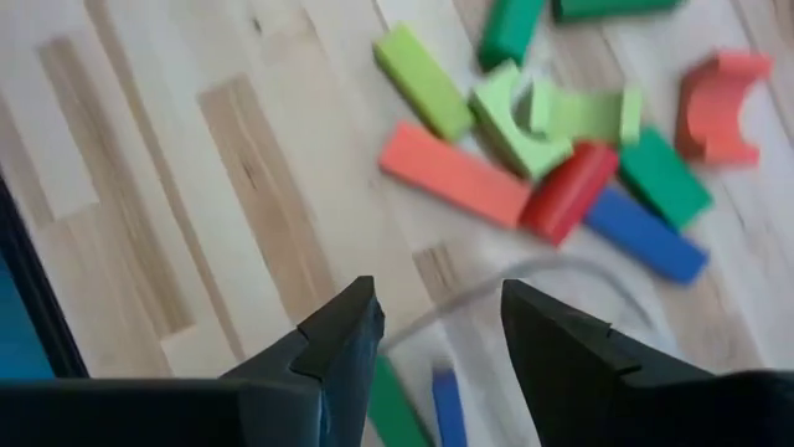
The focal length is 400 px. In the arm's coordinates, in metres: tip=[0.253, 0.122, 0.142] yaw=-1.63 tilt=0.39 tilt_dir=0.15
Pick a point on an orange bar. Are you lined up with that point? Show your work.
Orange bar: at (419, 160)
Where the gripper would land: (443, 257)
Error right in the picture ~ -0.013 m
Error up in the picture ~ 0.058 m
Picture right, in the arm's axes = (cos(yaw), sin(yaw)) = (cos(-1.63), sin(-1.63)) = (-0.059, -0.998)
Picture up, in the arm's axes = (-sin(yaw), cos(yaw)) = (0.998, -0.059)
Move = error right * picture right + error up * picture up = -0.013 * (-0.059, -0.998) + 0.058 * (0.998, -0.059) = (0.059, 0.010) m
Target = tip + move = (0.253, 0.122) + (0.059, 0.010) = (0.312, 0.132) m
Distance to move = sqrt(0.059**2 + 0.010**2) = 0.060 m
Lined up (within 0.02 m)? 0.060 >= 0.02, so no
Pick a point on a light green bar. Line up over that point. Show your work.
Light green bar: at (426, 86)
Where the gripper would land: (443, 257)
Error right in the picture ~ -0.010 m
Error up in the picture ~ 0.103 m
Picture right, in the arm's axes = (cos(yaw), sin(yaw)) = (cos(-1.63), sin(-1.63)) = (-0.059, -0.998)
Picture up, in the arm's axes = (-sin(yaw), cos(yaw)) = (0.998, -0.059)
Move = error right * picture right + error up * picture up = -0.010 * (-0.059, -0.998) + 0.103 * (0.998, -0.059) = (0.103, 0.004) m
Target = tip + move = (0.253, 0.122) + (0.103, 0.004) = (0.356, 0.126) m
Distance to move = sqrt(0.103**2 + 0.004**2) = 0.103 m
Lined up to begin with (within 0.02 m)? 0.103 >= 0.02, so no
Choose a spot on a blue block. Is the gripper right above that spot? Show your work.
Blue block: at (618, 219)
Where the gripper would land: (443, 257)
Error right in the picture ~ 0.103 m
Error up in the picture ~ 0.023 m
Picture right, in the arm's axes = (cos(yaw), sin(yaw)) = (cos(-1.63), sin(-1.63)) = (-0.059, -0.998)
Picture up, in the arm's axes = (-sin(yaw), cos(yaw)) = (0.998, -0.059)
Move = error right * picture right + error up * picture up = 0.103 * (-0.059, -0.998) + 0.023 * (0.998, -0.059) = (0.017, -0.104) m
Target = tip + move = (0.253, 0.122) + (0.017, -0.104) = (0.270, 0.018) m
Distance to move = sqrt(0.017**2 + (-0.104)**2) = 0.105 m
Lined up (within 0.02 m)? 0.105 >= 0.02, so no
